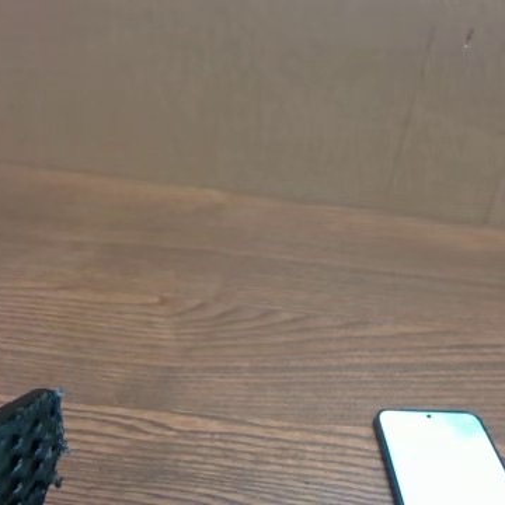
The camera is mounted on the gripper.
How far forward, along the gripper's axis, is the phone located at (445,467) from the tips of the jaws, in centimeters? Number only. 12.4
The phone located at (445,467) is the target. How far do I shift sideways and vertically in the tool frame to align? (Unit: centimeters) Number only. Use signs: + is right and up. (10.1, -17.1)
